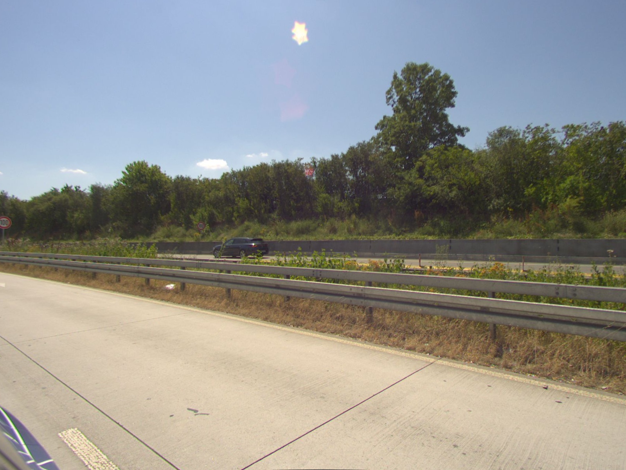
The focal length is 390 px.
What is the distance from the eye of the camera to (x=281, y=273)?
7.82m

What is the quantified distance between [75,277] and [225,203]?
22883 mm

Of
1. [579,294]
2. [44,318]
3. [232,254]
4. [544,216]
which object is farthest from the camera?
[232,254]

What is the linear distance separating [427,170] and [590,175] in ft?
32.3

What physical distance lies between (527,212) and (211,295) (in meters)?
18.4

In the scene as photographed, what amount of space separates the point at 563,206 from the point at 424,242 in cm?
709

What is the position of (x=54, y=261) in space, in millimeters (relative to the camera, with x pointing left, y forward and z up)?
(11636, 17949, -1136)

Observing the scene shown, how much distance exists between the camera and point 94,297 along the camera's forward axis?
10.4 m

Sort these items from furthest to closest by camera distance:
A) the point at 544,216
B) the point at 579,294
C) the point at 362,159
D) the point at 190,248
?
the point at 190,248 > the point at 362,159 > the point at 544,216 > the point at 579,294

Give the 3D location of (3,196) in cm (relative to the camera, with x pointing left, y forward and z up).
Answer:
(5320, 6865, 653)

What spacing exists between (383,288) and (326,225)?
70.0 ft

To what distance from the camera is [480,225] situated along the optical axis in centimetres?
2190

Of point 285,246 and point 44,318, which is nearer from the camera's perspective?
point 44,318

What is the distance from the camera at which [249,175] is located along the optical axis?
35051 mm

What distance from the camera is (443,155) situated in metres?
24.4

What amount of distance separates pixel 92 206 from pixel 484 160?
48.5 meters

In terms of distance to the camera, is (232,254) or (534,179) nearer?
(534,179)

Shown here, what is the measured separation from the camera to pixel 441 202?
2432 centimetres

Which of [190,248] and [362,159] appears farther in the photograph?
[190,248]

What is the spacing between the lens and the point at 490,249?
1978 centimetres

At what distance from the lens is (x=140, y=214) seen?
4445cm

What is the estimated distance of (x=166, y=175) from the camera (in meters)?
49.7

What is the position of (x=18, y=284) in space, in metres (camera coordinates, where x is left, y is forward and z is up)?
(10.18, 13.77, -1.68)
